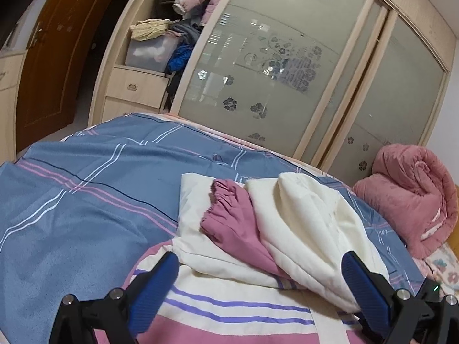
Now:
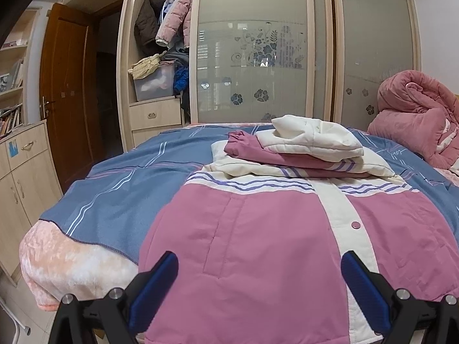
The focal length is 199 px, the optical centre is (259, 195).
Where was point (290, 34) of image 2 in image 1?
[318, 58]
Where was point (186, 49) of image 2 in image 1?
[201, 26]
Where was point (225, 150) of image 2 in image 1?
[203, 224]
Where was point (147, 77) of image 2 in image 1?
[146, 41]
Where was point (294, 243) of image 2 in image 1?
out of view
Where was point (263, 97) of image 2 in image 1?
[260, 113]
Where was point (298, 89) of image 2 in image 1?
[300, 119]
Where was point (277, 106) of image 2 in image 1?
[269, 128]
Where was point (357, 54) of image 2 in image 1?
[376, 106]
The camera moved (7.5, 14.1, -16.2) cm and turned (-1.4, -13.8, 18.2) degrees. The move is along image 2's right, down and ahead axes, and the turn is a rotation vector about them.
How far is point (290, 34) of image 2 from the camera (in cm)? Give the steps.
In image 1: (318, 58)
Lens distortion: too large to triangulate
Depth by eye ≈ 96.7 cm
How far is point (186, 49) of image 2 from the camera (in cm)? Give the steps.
In image 1: (201, 26)
Lens distortion: too large to triangulate
Depth by eye ≈ 104.3 cm
